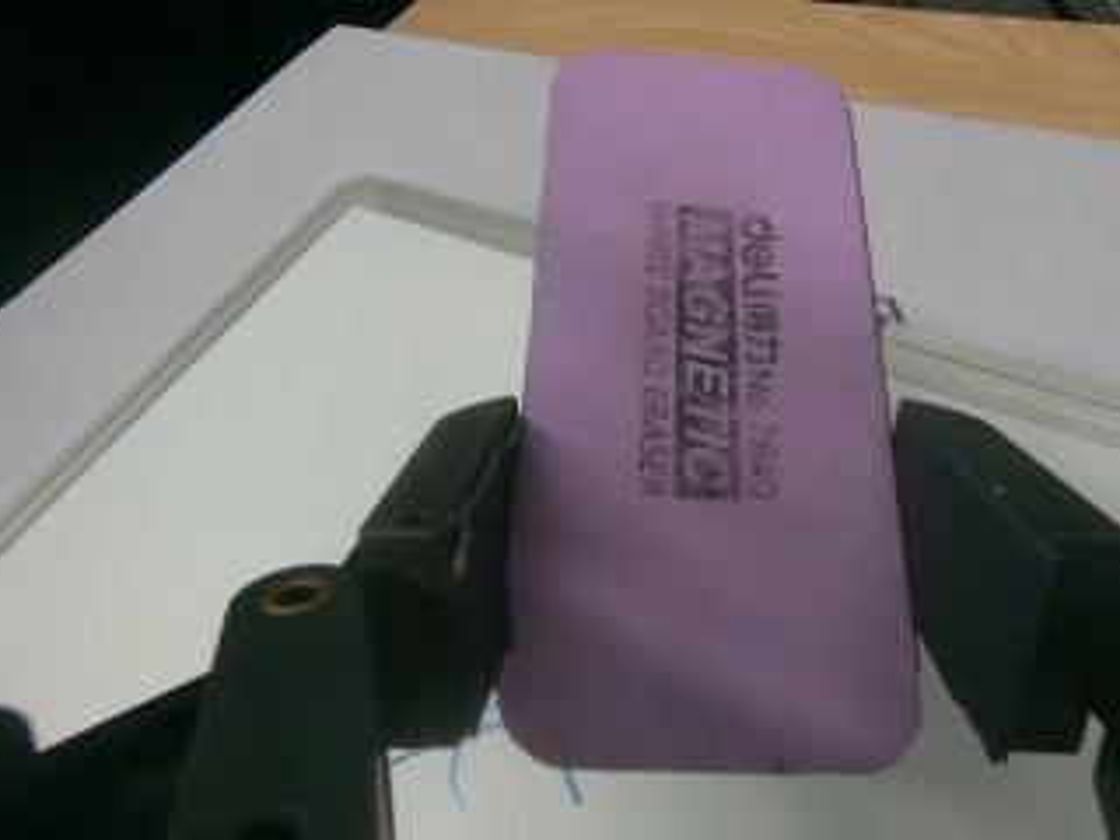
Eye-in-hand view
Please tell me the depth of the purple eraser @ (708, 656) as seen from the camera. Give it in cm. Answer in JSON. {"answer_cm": 8.6}
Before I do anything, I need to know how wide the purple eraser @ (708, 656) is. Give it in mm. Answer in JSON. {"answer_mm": 46}
